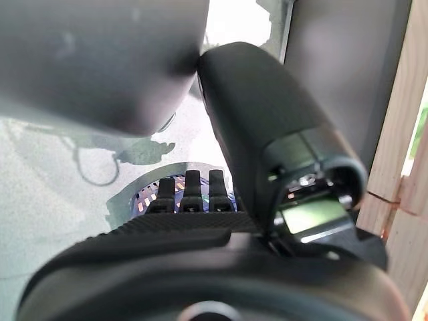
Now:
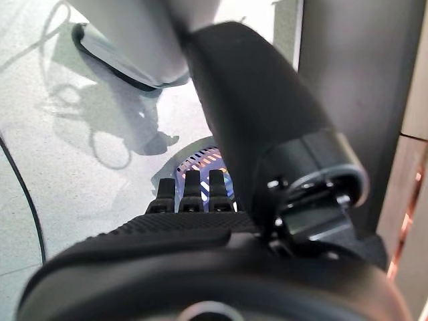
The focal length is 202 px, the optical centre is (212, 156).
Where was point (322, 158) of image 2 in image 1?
on the gripper
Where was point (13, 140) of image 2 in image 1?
out of view
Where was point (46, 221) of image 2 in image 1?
out of view
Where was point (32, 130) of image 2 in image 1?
out of view
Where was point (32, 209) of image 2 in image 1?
out of view
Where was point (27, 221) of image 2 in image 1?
out of view
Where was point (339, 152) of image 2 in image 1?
on the gripper
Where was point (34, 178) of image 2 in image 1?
out of view
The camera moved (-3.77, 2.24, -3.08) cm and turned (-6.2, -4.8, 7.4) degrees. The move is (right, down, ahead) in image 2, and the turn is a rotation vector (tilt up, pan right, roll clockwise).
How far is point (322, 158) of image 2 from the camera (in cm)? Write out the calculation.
Match in image 1: it moves with the camera, so can't triangulate
Depth ≈ 5.4 cm
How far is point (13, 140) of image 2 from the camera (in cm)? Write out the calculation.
Match in image 1: out of view, so can't triangulate
Depth ≈ 43.8 cm
